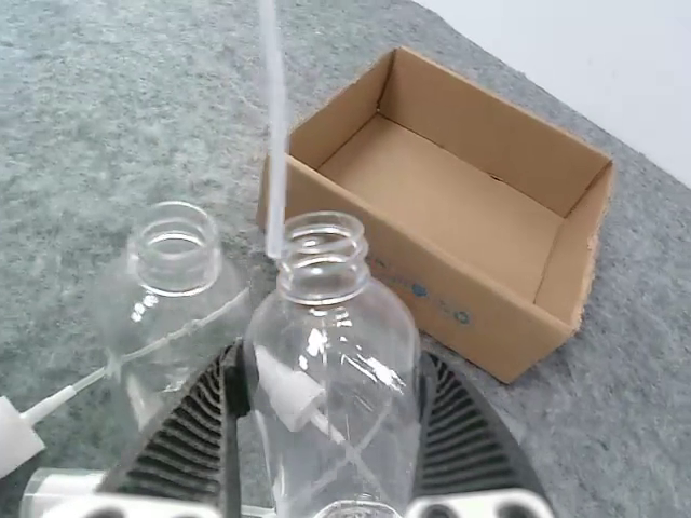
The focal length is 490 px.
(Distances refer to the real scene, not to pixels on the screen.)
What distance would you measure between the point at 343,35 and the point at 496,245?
22.1 centimetres

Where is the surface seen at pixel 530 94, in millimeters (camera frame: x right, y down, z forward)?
(148, -140, 413)

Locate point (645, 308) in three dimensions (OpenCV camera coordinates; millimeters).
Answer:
(174, 29, 294)

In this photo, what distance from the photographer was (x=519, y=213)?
0.32 m

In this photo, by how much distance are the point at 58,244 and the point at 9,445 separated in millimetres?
94

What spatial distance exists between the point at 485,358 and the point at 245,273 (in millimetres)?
123

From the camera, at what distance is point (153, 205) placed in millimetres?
250

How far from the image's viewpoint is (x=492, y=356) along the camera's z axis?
22.9 centimetres

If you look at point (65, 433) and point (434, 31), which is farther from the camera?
point (434, 31)

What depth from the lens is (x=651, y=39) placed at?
1.184 feet

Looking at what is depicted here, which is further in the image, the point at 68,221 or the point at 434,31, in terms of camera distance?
the point at 434,31

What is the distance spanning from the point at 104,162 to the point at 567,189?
0.27 meters

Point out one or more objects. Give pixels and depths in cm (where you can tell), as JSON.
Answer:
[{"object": "tube", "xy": [272, 118], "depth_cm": 31.2}, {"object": "clear bottle", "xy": [330, 355]}, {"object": "empty box", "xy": [432, 290], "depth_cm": 21.6}]

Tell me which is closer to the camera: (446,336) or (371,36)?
(446,336)

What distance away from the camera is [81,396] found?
191mm

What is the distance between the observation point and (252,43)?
14.00 inches

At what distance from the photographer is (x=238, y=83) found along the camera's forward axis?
0.33 m

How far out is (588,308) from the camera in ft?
0.93
